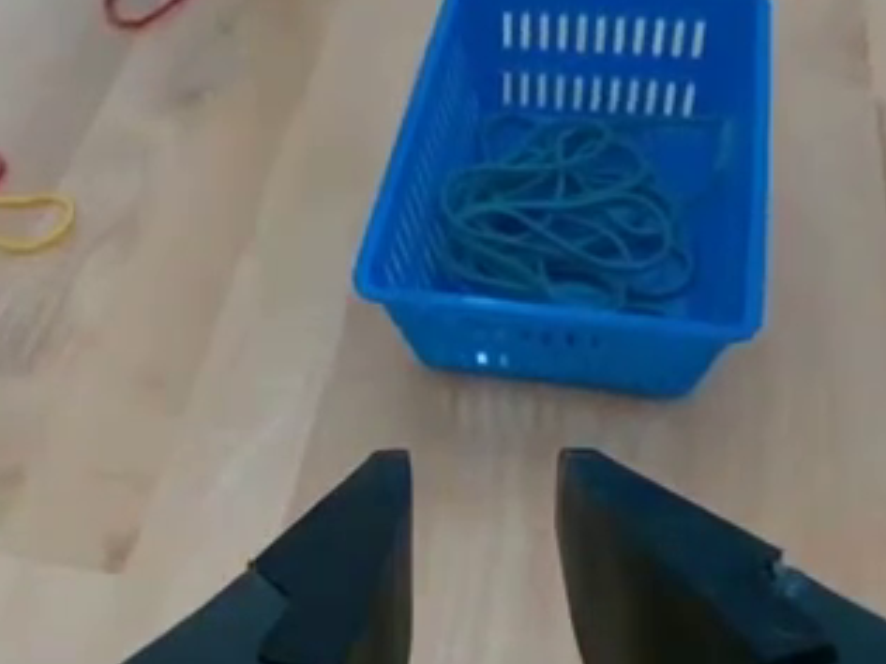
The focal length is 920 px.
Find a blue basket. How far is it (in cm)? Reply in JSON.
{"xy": [631, 54], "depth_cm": 34.0}
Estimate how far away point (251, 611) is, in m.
0.067
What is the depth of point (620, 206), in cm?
33.0
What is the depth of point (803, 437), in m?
0.280
